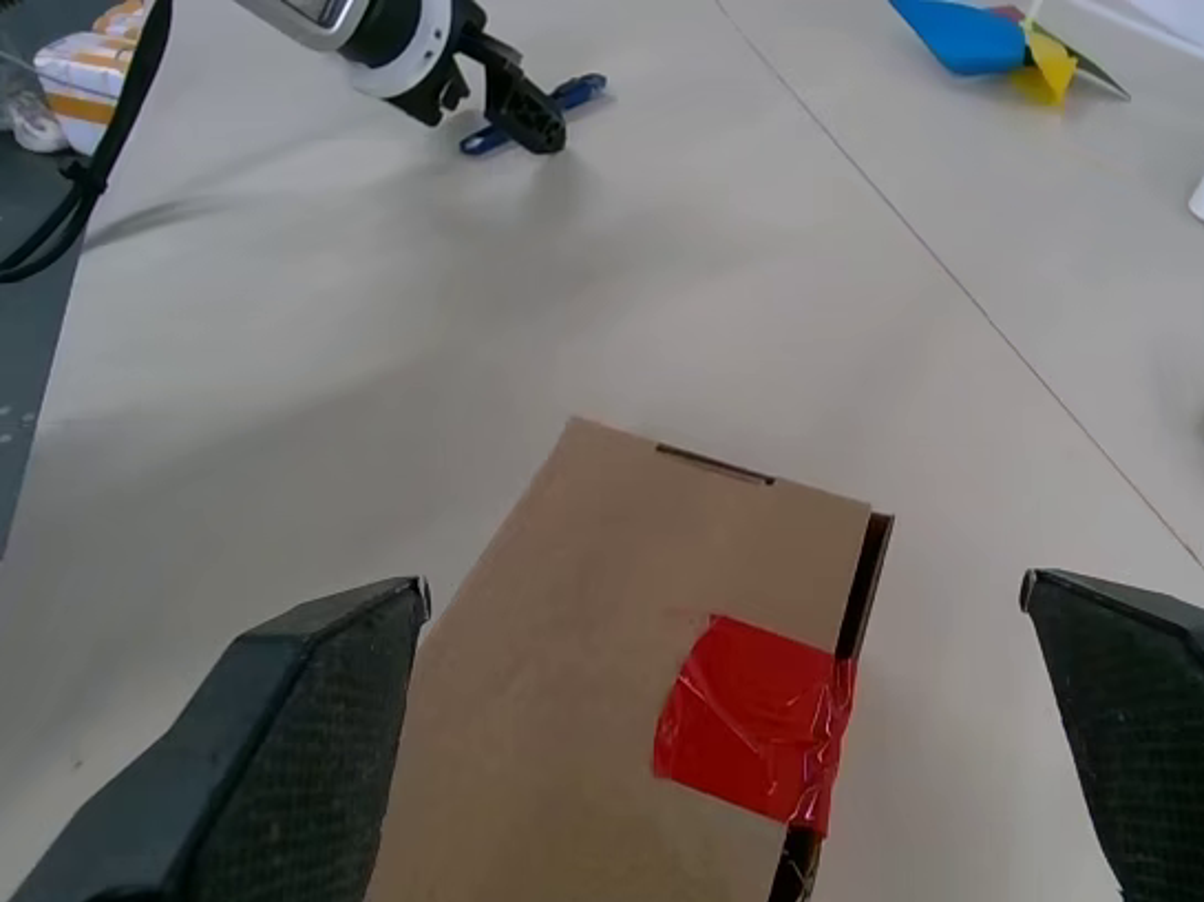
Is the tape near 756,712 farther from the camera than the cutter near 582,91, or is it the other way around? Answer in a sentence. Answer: Of the tape near 756,712 and the cutter near 582,91, the more distant from the viewpoint is the cutter.
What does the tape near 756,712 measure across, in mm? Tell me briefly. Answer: In reality, the tape near 756,712 is 37 mm wide.
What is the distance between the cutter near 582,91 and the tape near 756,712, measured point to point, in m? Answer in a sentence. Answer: The vector from the cutter near 582,91 to the tape near 756,712 has a length of 0.446 m.
